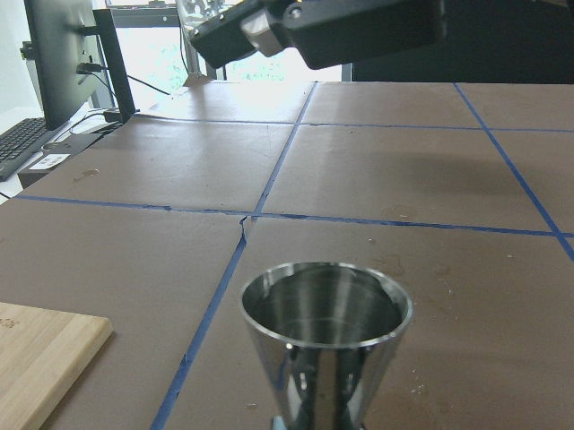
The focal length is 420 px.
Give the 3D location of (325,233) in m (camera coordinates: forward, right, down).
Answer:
(0.553, 0.050, 0.021)

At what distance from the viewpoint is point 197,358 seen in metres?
0.381

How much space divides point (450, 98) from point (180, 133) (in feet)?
2.263

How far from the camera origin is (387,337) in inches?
4.06

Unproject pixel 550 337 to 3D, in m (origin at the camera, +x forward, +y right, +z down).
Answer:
(0.389, 0.246, 0.112)

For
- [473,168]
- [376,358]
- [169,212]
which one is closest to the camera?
[376,358]

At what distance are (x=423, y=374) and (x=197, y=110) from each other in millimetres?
866

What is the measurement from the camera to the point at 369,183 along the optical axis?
0.676m

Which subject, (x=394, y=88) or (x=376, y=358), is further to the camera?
(x=394, y=88)

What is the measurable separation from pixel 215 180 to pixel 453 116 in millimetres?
579

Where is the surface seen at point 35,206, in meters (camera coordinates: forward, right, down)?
(0.639, -0.387, -0.017)

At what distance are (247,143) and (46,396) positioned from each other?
23.59 inches

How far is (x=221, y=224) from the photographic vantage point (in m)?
0.581

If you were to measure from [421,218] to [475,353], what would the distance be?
23.7 cm

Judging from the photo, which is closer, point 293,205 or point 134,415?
point 134,415

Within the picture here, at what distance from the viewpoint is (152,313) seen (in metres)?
0.433

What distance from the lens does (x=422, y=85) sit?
3.927ft

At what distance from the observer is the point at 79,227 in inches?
22.98

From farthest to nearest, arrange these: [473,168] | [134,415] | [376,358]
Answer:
[473,168] → [134,415] → [376,358]

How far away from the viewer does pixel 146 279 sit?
1.582 feet

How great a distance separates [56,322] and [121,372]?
8.7cm

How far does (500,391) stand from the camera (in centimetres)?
34.2

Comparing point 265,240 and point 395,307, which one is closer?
point 395,307
